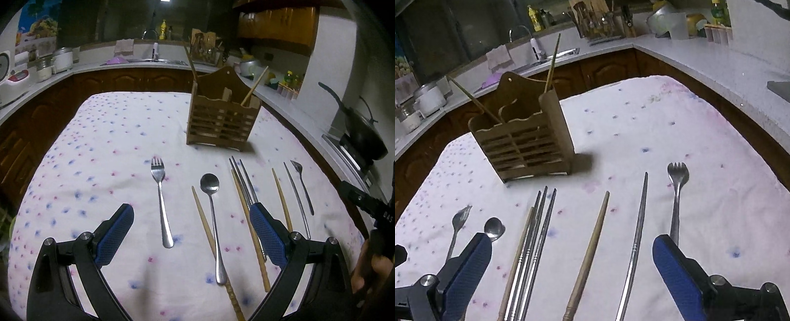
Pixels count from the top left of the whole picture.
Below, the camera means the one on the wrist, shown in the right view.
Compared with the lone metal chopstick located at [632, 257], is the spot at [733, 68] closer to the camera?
No.
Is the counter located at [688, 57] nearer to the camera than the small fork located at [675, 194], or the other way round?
The small fork.
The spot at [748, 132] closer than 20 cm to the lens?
No.
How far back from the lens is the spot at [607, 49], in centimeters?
119.4 cm.
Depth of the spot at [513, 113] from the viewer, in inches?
13.2 in.
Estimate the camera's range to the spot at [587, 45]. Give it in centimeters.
159.2 cm.
